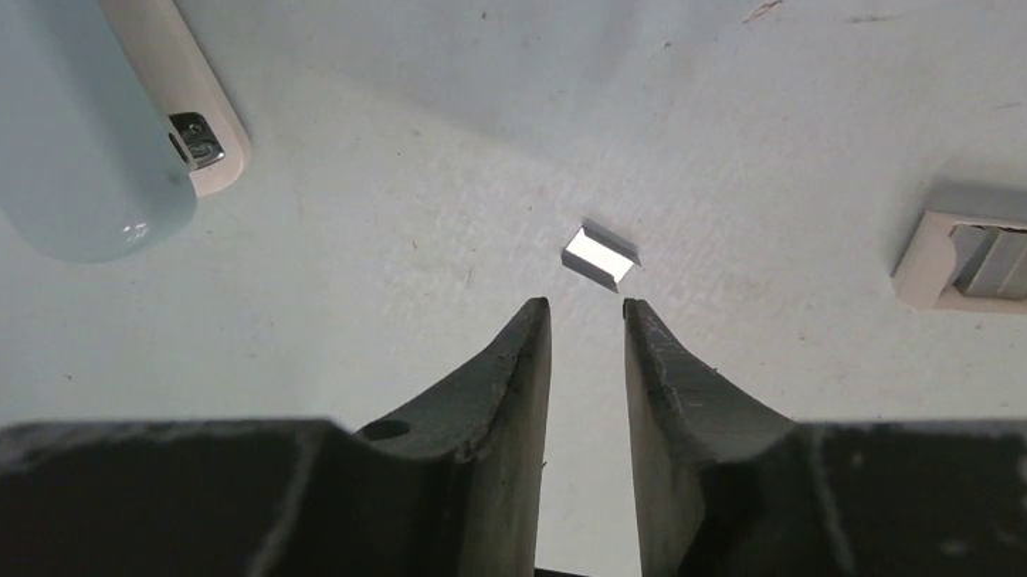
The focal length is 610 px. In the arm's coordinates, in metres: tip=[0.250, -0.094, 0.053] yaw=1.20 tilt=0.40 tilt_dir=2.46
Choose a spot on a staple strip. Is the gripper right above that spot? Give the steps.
Staple strip: at (600, 255)
Spot straight below the gripper: (567, 224)
Offset right in the image ≈ 0.010 m
Offset up in the image ≈ -0.013 m
Image right, in the arm's axes = (cos(yaw), sin(yaw)) = (cos(1.20), sin(1.20)) = (0.362, 0.932)
Image up, in the arm's axes = (-sin(yaw), cos(yaw)) = (-0.932, 0.362)
Move = offset right * image right + offset up * image up = 0.010 * (0.362, 0.932) + (-0.013) * (-0.932, 0.362) = (0.016, 0.005) m
Goal = tip + move = (0.250, -0.094) + (0.016, 0.005) = (0.266, -0.089) m
Distance to move = sqrt(0.016^2 + 0.005^2) = 0.017 m
Lined up (within 0.02 m)? 0.017 < 0.02, so yes
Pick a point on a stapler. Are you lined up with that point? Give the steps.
Stapler: at (73, 138)
Spot straight below the gripper: (567, 224)
Offset right in the image ≈ -0.096 m
Offset up in the image ≈ 0.050 m
Image right, in the arm's axes = (cos(yaw), sin(yaw)) = (cos(1.20), sin(1.20)) = (0.362, 0.932)
Image up, in the arm's axes = (-sin(yaw), cos(yaw)) = (-0.932, 0.362)
Move = offset right * image right + offset up * image up = -0.096 * (0.362, 0.932) + 0.050 * (-0.932, 0.362) = (-0.081, -0.071) m
Goal = tip + move = (0.250, -0.094) + (-0.081, -0.071) = (0.169, -0.165) m
Distance to move = sqrt((-0.081)^2 + (-0.071)^2) = 0.108 m
Lined up (within 0.02 m)? 0.108 >= 0.02, so no
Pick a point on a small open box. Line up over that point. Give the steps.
Small open box: at (995, 262)
Spot straight below the gripper: (567, 224)
Offset right in the image ≈ 0.148 m
Offset up in the image ≈ -0.022 m
Image right, in the arm's axes = (cos(yaw), sin(yaw)) = (cos(1.20), sin(1.20)) = (0.362, 0.932)
Image up, in the arm's axes = (-sin(yaw), cos(yaw)) = (-0.932, 0.362)
Move = offset right * image right + offset up * image up = 0.148 * (0.362, 0.932) + (-0.022) * (-0.932, 0.362) = (0.074, 0.130) m
Goal = tip + move = (0.250, -0.094) + (0.074, 0.130) = (0.324, 0.036) m
Distance to move = sqrt(0.074^2 + 0.130^2) = 0.150 m
Lined up already (within 0.02 m)? 0.150 >= 0.02, so no
